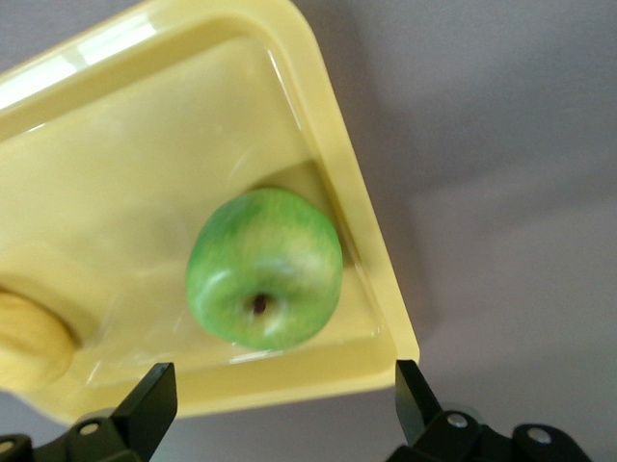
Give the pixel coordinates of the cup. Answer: no cup in view
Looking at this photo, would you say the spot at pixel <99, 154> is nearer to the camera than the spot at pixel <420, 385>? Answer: no
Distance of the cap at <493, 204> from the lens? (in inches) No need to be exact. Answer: no cap in this image
